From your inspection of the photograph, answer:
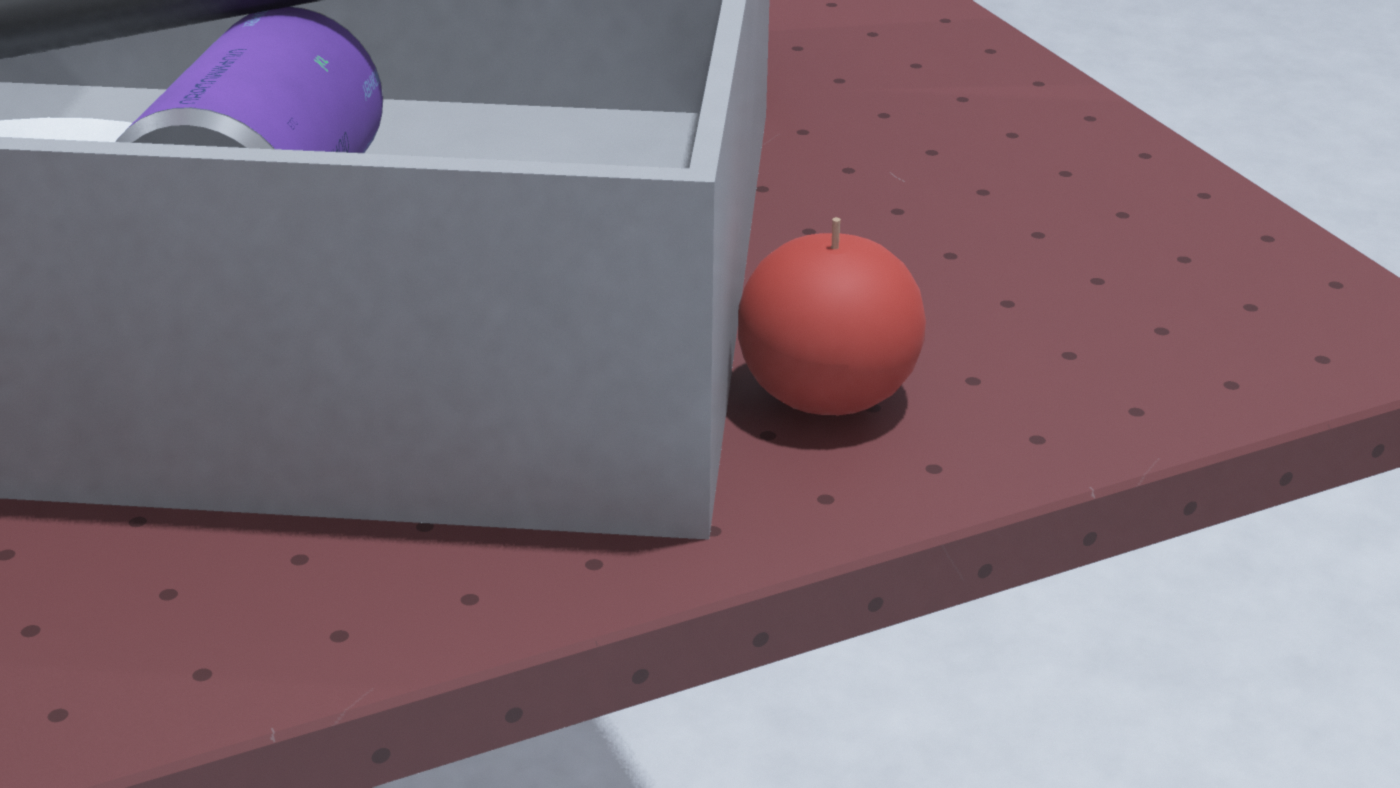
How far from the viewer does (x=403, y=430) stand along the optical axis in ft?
1.989

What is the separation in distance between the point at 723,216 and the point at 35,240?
0.644 feet

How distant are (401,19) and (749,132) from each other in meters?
0.195

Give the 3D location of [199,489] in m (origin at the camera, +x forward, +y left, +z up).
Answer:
(0.624, 0.152, -0.029)

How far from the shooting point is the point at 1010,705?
1672 millimetres

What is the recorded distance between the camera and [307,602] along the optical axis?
23.28 inches

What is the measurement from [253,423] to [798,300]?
17.1cm

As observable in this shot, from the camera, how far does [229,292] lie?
0.585 m

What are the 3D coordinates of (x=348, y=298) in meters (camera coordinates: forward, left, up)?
(0.583, 0.100, 0.027)

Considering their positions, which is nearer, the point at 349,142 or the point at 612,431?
the point at 612,431

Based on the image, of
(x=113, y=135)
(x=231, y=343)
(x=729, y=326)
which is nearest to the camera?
(x=231, y=343)

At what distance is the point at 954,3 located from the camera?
3.203 ft

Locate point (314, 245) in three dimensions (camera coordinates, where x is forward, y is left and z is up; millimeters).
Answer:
(575, 108, 42)

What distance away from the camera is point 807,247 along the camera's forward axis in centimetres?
65.7

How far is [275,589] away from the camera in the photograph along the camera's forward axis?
59.6 cm

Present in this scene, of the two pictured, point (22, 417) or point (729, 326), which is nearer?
point (22, 417)

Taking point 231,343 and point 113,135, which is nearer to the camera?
point 231,343

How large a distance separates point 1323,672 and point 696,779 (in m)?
0.538

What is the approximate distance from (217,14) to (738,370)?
0.228 meters

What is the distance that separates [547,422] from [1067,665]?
1.189m

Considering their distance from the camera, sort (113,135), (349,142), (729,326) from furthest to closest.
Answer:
(113,135) → (349,142) → (729,326)

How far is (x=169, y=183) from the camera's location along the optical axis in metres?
0.568

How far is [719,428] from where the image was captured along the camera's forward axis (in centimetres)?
64.2
